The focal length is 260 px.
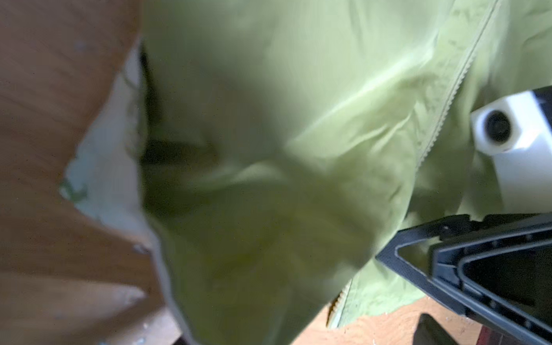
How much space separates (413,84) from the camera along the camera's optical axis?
140 millimetres

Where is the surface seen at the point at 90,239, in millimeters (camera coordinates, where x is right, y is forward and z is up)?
(-56, 89, -20)

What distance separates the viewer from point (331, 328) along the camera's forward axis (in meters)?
0.171

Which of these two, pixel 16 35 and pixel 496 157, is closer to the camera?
pixel 16 35

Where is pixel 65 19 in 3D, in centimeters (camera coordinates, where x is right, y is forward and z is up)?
(-5.3, 7.8, 3.7)

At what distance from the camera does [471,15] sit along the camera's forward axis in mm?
148

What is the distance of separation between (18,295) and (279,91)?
9.1 centimetres

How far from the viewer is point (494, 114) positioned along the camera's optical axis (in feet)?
0.521

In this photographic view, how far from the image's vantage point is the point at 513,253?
107mm

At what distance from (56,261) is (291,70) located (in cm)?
8.8

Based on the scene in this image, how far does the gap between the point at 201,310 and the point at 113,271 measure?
4.7cm

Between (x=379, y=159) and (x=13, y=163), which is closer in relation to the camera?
(x=13, y=163)

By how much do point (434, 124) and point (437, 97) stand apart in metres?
0.015

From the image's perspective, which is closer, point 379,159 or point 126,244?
point 126,244

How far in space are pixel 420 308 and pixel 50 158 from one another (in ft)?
1.057

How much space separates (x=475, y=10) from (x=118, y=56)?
18.9cm

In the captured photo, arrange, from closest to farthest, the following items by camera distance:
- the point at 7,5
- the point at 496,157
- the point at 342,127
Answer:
the point at 7,5 < the point at 342,127 < the point at 496,157

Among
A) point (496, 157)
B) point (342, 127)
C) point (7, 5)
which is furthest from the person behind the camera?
point (496, 157)

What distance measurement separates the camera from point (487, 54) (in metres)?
0.180

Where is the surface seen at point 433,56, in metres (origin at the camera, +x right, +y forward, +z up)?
(0.091, 0.142, 0.062)

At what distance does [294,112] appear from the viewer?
9.5 cm

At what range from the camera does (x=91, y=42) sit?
81 mm

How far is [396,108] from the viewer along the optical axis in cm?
13.3
